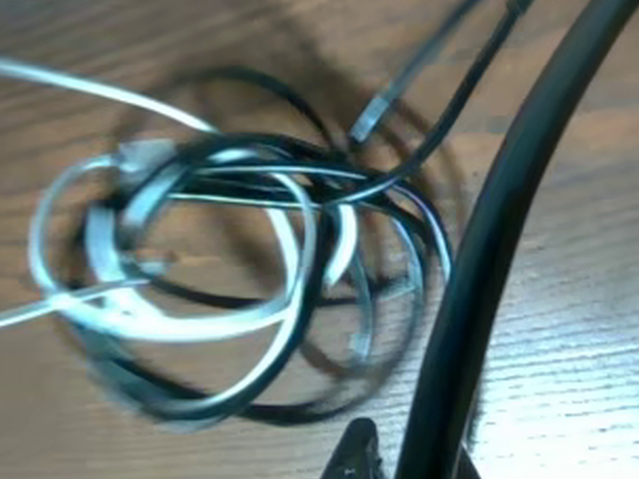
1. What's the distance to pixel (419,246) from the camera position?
23.3 cm.
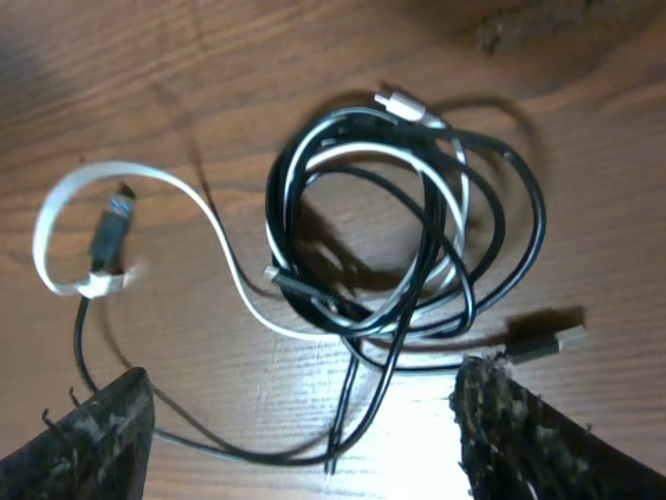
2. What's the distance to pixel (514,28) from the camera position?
19.5 cm.
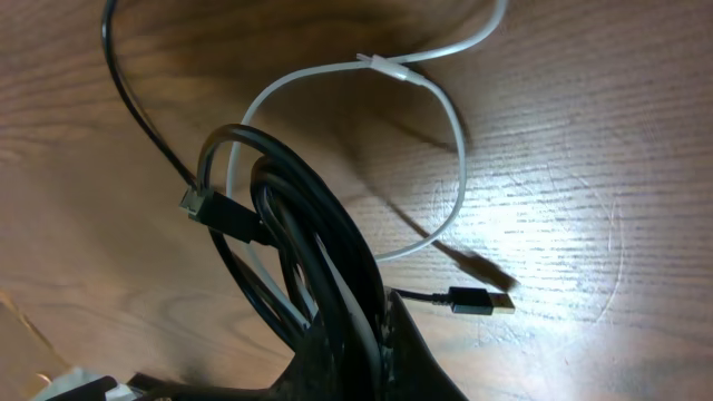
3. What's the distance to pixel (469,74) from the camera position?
15.3 cm.
